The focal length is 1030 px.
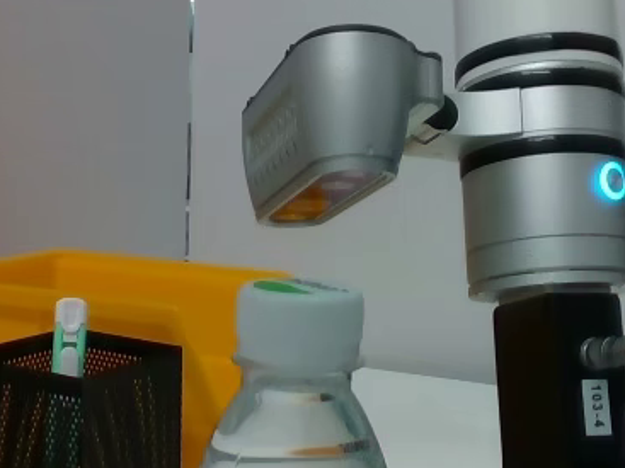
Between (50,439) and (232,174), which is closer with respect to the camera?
(50,439)

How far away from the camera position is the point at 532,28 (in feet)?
1.163

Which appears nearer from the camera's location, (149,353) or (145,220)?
(149,353)

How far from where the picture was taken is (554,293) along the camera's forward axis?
34.5cm

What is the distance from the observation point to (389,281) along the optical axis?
923mm

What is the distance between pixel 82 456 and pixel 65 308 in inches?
3.69

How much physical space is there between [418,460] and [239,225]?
0.351m

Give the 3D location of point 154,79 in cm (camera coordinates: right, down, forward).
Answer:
(-13.5, -13.2, 89.4)

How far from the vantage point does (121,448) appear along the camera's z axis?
1.486 ft

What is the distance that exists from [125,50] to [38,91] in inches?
4.50

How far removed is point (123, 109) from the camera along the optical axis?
858mm

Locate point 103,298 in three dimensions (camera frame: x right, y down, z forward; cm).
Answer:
(-11.0, 3.4, 54.4)

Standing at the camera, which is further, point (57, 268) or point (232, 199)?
point (232, 199)

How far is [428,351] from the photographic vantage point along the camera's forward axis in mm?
920

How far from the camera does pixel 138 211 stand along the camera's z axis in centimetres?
88.7

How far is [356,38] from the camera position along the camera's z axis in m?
0.319

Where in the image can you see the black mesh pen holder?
(63,424)

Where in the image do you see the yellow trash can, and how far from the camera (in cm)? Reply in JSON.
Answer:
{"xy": [12, 305], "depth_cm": 56.9}

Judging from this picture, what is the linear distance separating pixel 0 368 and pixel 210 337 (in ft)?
0.765
